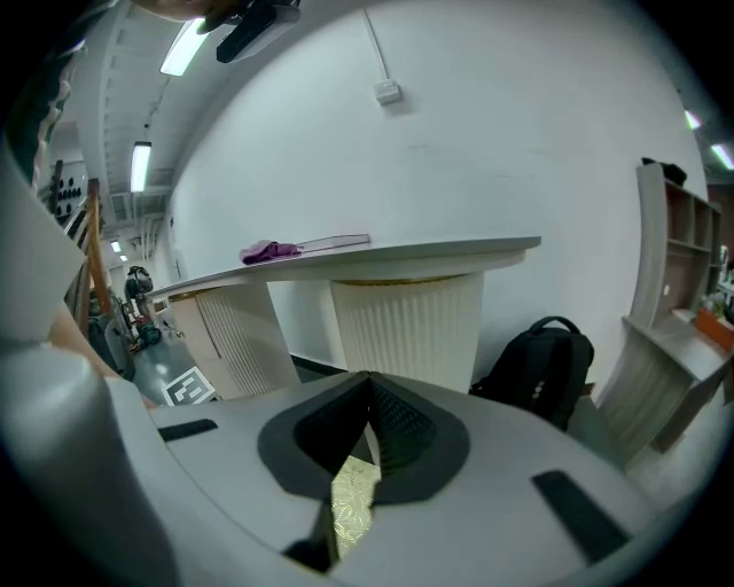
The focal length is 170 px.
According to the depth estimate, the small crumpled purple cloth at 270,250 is 34.2 cm from the camera.
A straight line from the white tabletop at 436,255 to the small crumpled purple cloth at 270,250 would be 35.5 cm long.
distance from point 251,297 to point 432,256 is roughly 63.1 cm
